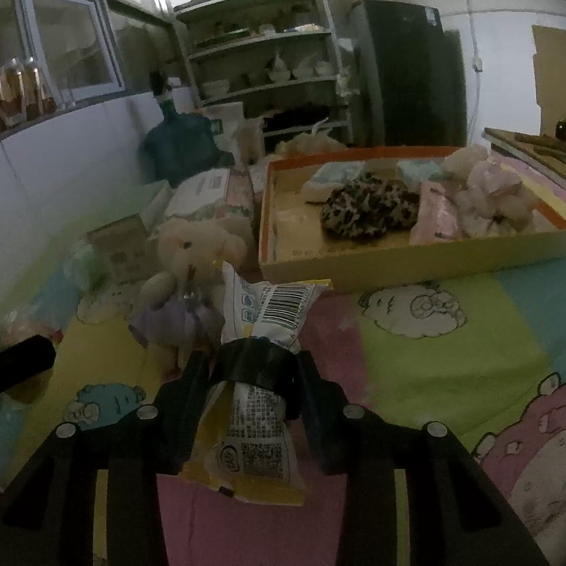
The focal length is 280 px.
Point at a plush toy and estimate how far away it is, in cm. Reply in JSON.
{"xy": [176, 319], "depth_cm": 16.2}
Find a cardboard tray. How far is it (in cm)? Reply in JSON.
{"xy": [424, 262], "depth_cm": 16.2}
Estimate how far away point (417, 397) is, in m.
0.119
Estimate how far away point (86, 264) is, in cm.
25.9
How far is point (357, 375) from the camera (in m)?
0.140
